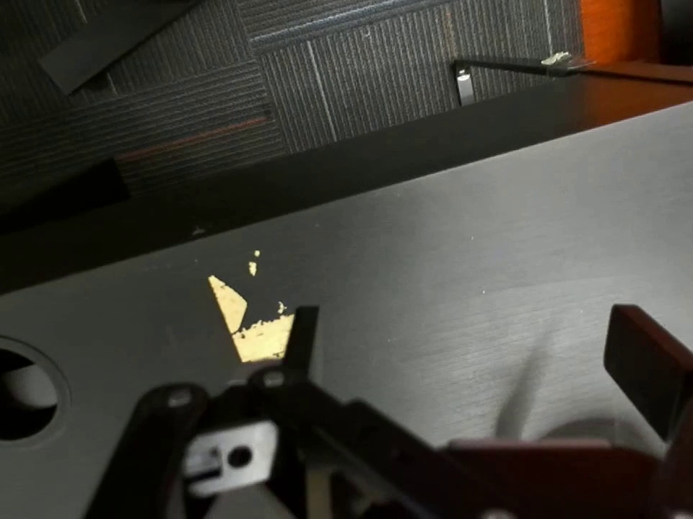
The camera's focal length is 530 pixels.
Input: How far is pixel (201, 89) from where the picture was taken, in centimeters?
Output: 96.7
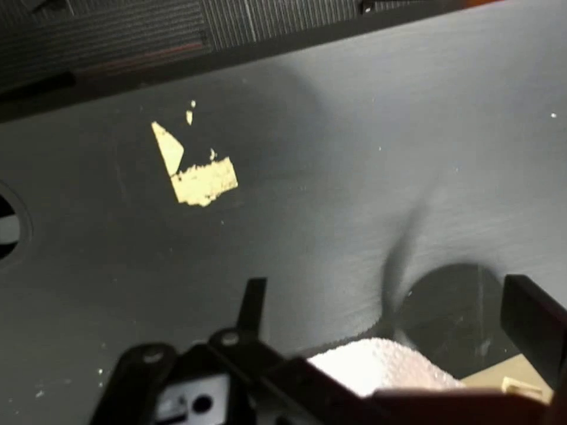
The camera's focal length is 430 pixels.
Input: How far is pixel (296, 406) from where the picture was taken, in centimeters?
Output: 8.2
